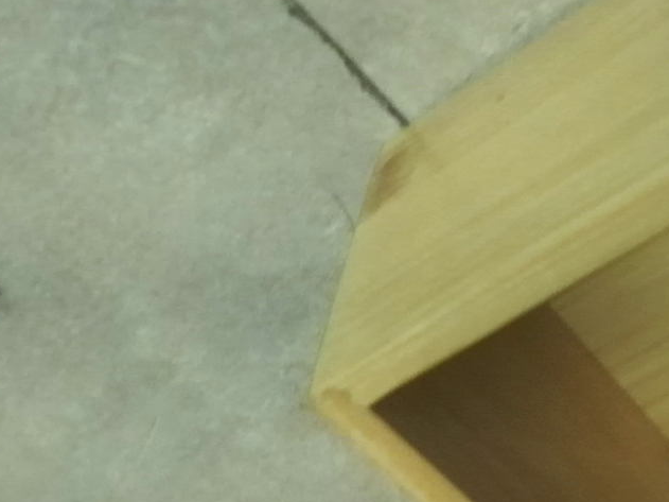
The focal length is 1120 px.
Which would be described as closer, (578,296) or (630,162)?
(630,162)

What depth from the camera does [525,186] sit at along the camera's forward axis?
147mm

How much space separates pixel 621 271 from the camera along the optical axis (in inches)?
8.00

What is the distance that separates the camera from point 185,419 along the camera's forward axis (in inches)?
10.03

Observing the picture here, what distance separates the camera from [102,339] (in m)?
0.245

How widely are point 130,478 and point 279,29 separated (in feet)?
0.390

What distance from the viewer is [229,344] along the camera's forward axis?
24.0cm

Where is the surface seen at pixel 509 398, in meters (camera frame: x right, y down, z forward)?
(0.028, 0.023, 0.179)

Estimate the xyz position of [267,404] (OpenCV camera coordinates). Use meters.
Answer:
(-0.014, 0.033, 0.249)

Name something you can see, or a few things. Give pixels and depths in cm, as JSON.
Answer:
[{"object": "open drawer", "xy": [580, 200], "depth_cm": 13.3}]

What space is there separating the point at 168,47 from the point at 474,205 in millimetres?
72

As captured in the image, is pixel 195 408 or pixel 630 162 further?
pixel 195 408

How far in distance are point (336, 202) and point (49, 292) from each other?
2.45 inches

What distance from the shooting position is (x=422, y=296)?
0.144 metres

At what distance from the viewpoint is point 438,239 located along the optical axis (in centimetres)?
15.5

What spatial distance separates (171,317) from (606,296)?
0.288 ft

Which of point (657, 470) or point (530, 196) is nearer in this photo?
point (530, 196)

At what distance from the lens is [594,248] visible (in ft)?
0.421
